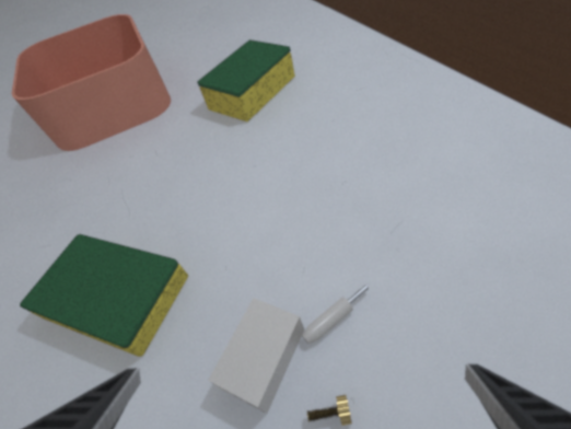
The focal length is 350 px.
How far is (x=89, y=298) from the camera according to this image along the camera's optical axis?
0.245 m

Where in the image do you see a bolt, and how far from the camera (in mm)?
(333, 412), 189 mm

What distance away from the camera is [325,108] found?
37.0cm

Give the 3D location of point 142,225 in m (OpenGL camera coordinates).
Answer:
(-0.127, -0.010, -0.313)

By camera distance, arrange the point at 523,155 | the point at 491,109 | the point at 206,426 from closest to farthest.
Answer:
the point at 206,426, the point at 523,155, the point at 491,109

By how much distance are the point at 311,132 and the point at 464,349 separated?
232 millimetres

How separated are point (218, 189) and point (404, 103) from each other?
8.10 inches

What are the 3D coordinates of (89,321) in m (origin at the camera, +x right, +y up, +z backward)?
(-0.130, -0.071, -0.233)

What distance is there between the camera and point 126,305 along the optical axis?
0.235 metres

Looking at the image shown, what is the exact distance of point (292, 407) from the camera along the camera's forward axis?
20.2 centimetres

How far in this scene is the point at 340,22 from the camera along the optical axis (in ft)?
1.592

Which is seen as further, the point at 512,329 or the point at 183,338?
the point at 183,338

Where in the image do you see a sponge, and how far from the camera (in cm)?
[107, 292], 24.5 cm

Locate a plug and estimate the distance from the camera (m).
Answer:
(331,316), 0.219 m

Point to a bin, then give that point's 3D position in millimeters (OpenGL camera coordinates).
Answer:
(96, 94), at (-200, 127, -373)

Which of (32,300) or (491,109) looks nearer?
(32,300)

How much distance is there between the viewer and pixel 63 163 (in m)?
0.394

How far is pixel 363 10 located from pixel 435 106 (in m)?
2.567

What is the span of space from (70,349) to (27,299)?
4.8cm

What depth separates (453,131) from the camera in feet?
1.033

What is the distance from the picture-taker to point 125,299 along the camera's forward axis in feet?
0.783
